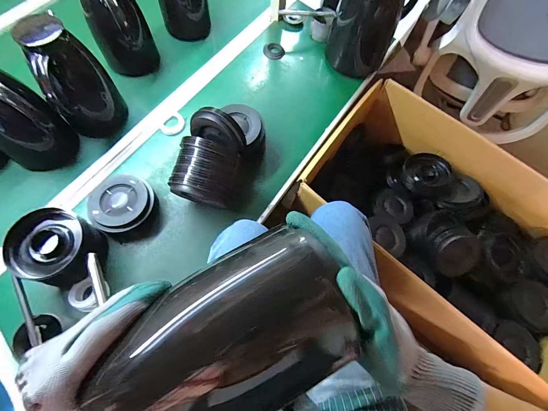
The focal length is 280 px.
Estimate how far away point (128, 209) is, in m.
0.541
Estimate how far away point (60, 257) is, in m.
0.468
